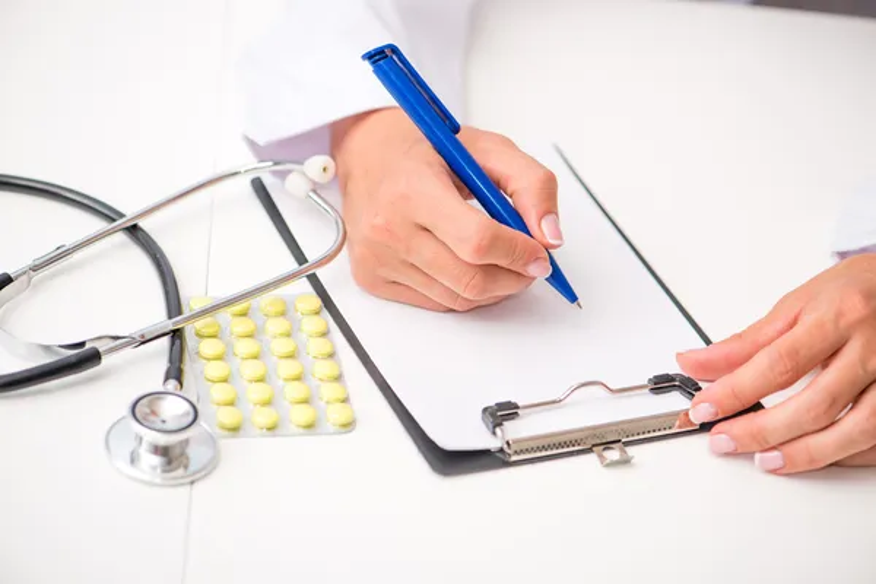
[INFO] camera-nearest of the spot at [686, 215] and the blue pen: blue pen
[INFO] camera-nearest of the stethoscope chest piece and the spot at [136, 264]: stethoscope chest piece
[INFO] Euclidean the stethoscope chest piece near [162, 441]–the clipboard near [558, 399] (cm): 17.7
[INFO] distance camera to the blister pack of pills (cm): 68.8
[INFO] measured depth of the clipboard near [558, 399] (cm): 69.0
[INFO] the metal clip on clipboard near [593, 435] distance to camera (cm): 68.0
